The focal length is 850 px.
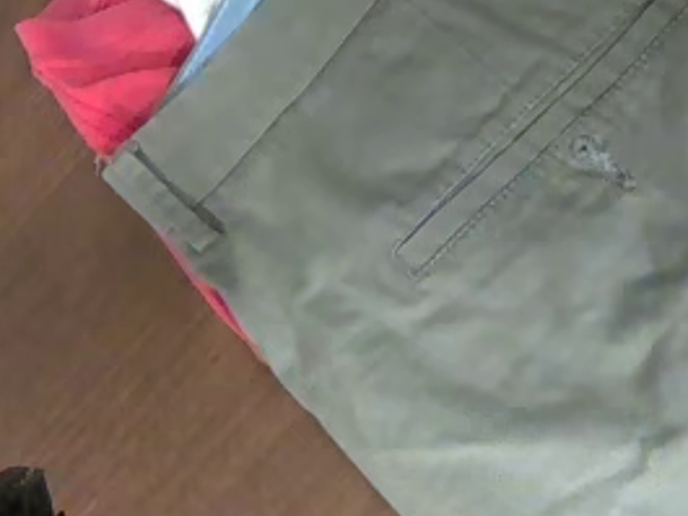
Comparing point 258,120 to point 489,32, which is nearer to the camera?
point 489,32

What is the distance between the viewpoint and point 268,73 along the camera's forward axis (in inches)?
12.39

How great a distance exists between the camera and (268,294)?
30.4cm

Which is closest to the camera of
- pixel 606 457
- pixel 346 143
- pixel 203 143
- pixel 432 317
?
pixel 606 457

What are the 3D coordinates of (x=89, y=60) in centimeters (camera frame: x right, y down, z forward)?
(-10.1, -8.0, 35.1)

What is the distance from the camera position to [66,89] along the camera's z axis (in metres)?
0.349

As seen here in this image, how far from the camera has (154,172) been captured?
32.9cm

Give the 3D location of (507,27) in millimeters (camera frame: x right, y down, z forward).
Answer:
(57, -80, 282)

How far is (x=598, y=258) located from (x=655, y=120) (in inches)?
1.93

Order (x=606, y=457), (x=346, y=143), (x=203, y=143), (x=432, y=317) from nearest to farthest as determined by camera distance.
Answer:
(x=606, y=457) < (x=432, y=317) < (x=346, y=143) < (x=203, y=143)

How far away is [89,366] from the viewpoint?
0.353 meters

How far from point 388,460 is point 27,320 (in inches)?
6.73

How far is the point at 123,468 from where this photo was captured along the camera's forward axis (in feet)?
1.124

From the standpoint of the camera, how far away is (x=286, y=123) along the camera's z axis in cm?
30.9

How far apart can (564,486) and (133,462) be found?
170mm

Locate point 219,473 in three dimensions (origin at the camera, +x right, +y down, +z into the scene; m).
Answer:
(-0.045, 0.081, 0.331)

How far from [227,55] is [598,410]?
0.614 ft

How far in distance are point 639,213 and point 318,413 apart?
12.7 centimetres

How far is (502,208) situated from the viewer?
0.275 m

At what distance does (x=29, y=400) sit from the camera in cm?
35.9

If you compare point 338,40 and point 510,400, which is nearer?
point 510,400

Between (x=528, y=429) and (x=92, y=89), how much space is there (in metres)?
0.217

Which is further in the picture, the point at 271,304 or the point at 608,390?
the point at 271,304
